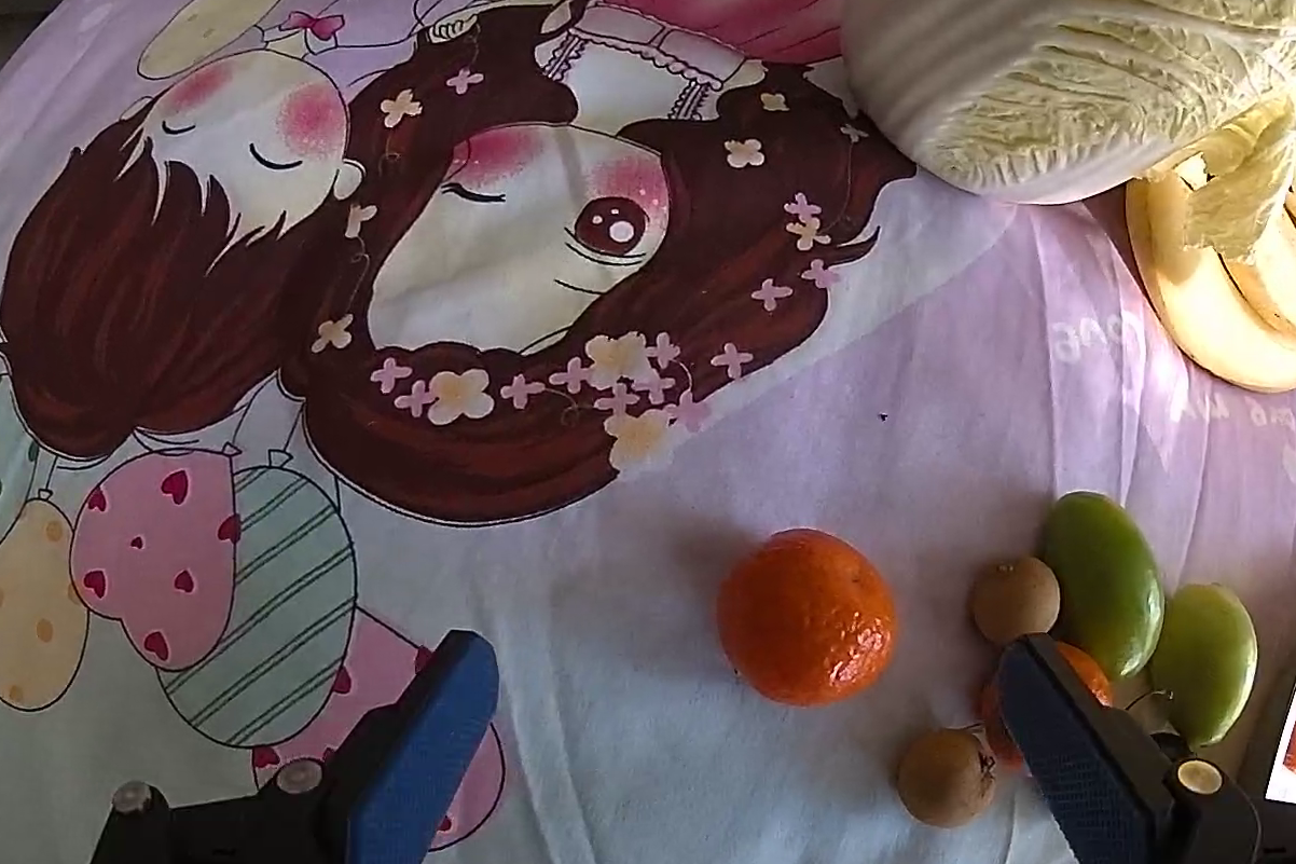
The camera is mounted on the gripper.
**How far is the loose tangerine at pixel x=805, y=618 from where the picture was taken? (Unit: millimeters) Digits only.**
131

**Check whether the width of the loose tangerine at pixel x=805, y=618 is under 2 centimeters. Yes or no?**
No

